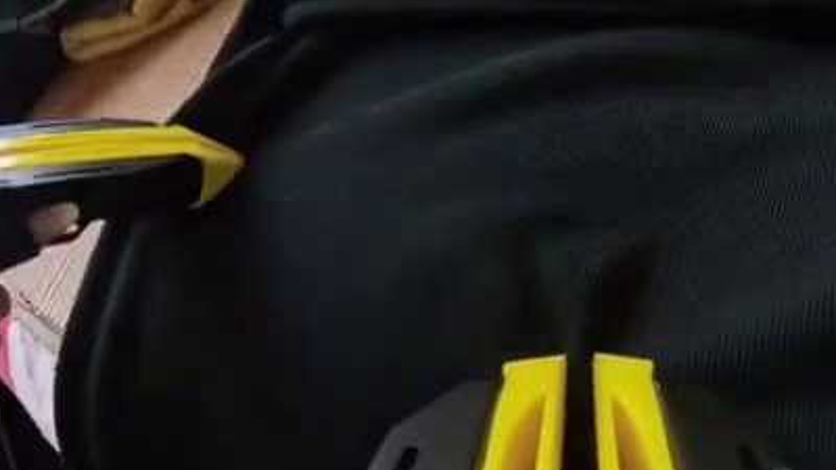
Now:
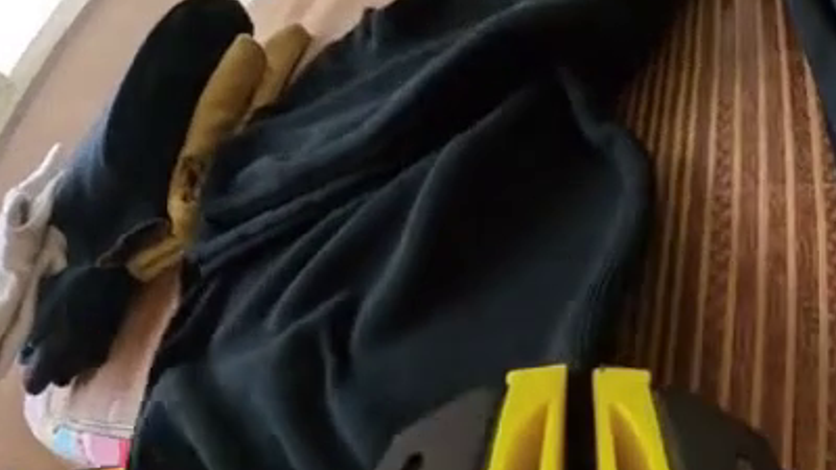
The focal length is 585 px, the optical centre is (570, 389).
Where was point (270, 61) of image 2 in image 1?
out of view
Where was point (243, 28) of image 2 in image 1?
out of view
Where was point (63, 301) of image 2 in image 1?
out of view
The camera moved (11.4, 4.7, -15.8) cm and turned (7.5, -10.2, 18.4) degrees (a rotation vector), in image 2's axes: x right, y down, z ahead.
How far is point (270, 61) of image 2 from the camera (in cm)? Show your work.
Same point in image 1: out of view, so can't triangulate
Estimated depth ≈ 61.3 cm
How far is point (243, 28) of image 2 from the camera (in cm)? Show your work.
Same point in image 1: out of view, so can't triangulate
Estimated depth ≈ 61.1 cm
